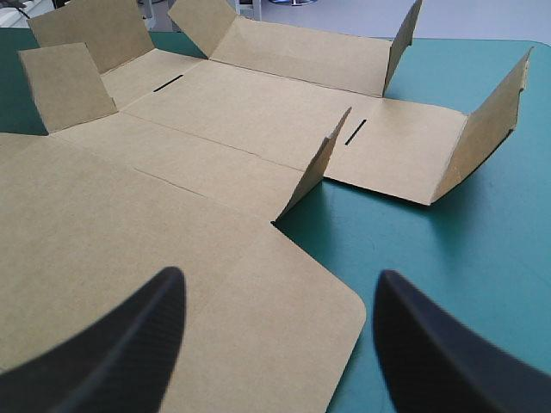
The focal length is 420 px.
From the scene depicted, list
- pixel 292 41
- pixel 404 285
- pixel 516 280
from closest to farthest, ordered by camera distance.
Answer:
1. pixel 404 285
2. pixel 516 280
3. pixel 292 41

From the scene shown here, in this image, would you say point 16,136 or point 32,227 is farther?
point 16,136

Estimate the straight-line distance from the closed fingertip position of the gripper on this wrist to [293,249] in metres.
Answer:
0.227

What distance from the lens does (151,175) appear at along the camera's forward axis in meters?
0.425

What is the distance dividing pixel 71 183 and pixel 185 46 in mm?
355

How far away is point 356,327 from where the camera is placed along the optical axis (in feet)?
0.961

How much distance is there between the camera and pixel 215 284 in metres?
0.321

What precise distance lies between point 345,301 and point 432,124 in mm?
276

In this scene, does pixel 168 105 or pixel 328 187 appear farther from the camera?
pixel 168 105

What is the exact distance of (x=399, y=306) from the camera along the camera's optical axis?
100mm

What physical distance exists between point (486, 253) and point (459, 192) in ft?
0.247

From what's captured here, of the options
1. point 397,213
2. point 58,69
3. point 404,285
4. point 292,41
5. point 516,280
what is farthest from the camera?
point 292,41

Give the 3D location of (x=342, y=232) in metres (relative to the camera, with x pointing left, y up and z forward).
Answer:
(-0.058, -0.040, 0.364)

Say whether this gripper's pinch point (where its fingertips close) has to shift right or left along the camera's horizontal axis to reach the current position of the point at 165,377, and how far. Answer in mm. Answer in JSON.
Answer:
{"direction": "left", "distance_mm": 28}

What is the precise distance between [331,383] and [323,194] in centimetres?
17.9

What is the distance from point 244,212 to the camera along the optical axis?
0.382 m

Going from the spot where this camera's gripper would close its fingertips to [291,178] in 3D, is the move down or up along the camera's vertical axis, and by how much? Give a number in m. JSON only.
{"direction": "up", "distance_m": 0.040}

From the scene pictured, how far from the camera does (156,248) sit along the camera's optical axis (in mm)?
350

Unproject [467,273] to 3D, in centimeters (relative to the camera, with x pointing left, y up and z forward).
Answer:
(-14.8, -6.7, 32.9)

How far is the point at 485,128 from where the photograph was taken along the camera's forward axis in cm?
38.4

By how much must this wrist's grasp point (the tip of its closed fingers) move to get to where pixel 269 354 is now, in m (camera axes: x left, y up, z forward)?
(0.004, -0.077, 0.155)

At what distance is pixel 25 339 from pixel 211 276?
129 mm

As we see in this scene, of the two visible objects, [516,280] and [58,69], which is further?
[58,69]

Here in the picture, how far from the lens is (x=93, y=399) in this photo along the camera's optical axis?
0.213 feet

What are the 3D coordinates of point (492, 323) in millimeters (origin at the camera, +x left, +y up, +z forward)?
(-150, -95, 296)

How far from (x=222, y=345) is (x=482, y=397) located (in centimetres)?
24.0

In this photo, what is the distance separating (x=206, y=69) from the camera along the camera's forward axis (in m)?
0.615
